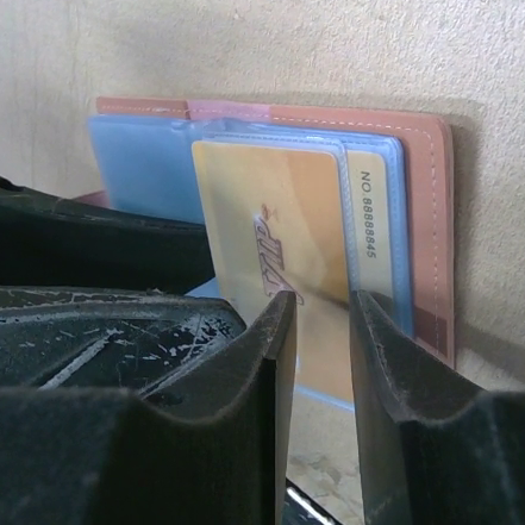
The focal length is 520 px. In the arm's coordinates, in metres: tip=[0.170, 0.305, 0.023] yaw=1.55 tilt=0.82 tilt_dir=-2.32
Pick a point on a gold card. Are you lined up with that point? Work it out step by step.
Gold card: at (268, 186)
Spot straight below the gripper: (334, 294)
Error right in the picture ≈ -0.022 m
Error up in the picture ≈ 0.031 m
Picture right, in the arm's axes = (cos(yaw), sin(yaw)) = (cos(1.55), sin(1.55)) = (0.021, 1.000)
Picture up, in the arm's axes = (-sin(yaw), cos(yaw)) = (-1.000, 0.021)
Move = error right × picture right + error up × picture up = -0.022 × (0.021, 1.000) + 0.031 × (-1.000, 0.021) = (-0.031, -0.021) m
Goal = tip + move = (0.170, 0.305) + (-0.031, -0.021) = (0.139, 0.284) m
Length of the move = √((-0.031)² + (-0.021)²) = 0.037 m
Lined up (within 0.02 m)? 0.037 ≥ 0.02, so no
